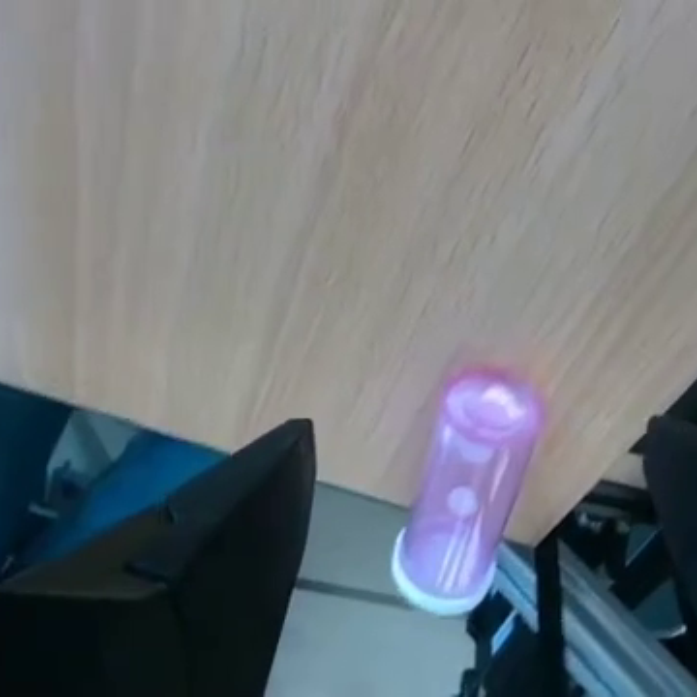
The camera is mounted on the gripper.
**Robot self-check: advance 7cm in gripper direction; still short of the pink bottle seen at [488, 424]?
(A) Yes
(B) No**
(B) No

